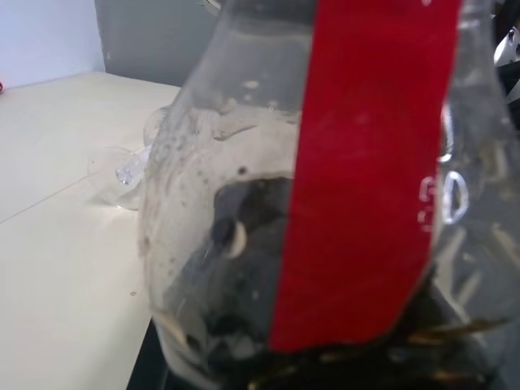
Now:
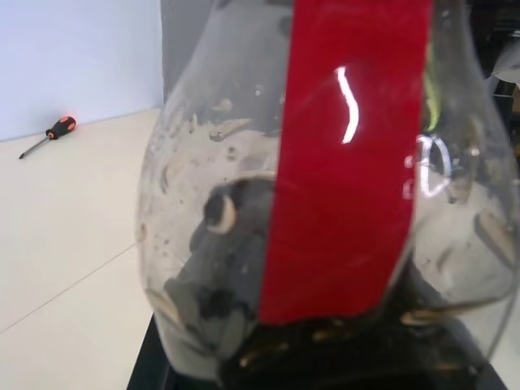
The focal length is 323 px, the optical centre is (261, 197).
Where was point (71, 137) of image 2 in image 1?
out of view
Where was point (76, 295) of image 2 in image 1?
out of view
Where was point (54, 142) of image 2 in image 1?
out of view
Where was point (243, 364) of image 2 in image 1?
on the gripper
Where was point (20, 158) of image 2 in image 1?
out of view
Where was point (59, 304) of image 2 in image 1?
out of view
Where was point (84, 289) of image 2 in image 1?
out of view
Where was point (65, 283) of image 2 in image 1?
out of view
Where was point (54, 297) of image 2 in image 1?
out of view
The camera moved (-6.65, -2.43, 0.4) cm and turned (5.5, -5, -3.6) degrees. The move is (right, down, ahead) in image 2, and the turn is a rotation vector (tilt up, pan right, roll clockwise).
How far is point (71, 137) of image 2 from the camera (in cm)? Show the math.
In image 1: out of view, so can't triangulate
Depth ~ 61.2 cm
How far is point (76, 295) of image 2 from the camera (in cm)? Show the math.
In image 1: out of view, so can't triangulate
Depth ~ 27.7 cm
